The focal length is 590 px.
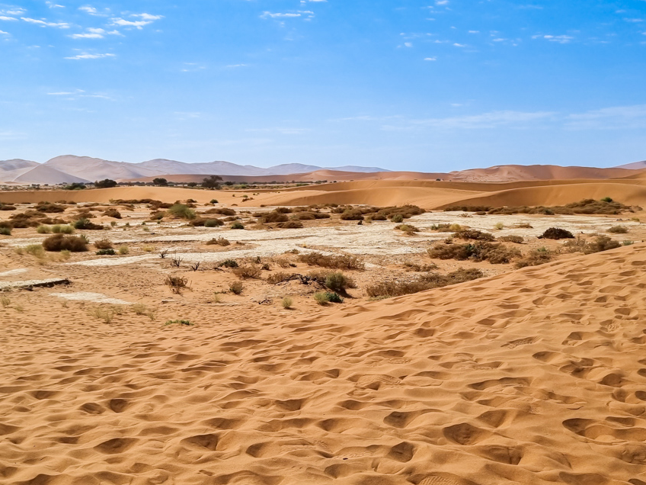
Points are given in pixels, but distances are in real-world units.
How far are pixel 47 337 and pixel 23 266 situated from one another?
894cm

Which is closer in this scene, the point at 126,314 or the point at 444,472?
the point at 444,472

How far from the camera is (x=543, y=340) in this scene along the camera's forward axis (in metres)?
6.32

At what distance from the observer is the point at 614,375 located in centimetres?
524

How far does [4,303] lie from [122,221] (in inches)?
931

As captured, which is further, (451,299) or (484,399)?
(451,299)

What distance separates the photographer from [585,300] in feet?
24.9

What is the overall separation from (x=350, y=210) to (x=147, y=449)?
108 feet

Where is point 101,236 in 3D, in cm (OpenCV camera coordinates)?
(-963, -25, 2510)

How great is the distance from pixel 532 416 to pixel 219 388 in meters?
3.00

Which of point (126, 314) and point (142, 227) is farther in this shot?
point (142, 227)

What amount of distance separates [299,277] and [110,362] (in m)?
7.48

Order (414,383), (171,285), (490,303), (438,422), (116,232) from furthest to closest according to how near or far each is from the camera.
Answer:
(116,232)
(171,285)
(490,303)
(414,383)
(438,422)

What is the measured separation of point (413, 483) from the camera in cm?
372

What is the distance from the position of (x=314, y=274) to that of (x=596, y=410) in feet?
32.2

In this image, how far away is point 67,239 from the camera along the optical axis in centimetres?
2070

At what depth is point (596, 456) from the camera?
3.97 metres

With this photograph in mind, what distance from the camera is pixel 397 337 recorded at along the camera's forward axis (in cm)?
728

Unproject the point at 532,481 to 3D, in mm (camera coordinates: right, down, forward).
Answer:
(1296, 1486, 3679)

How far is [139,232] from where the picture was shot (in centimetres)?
2686

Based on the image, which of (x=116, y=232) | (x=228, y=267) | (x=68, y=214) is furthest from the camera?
(x=68, y=214)

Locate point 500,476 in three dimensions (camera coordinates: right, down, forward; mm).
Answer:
(1122, 1491, 3752)

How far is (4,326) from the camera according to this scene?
9.55 m
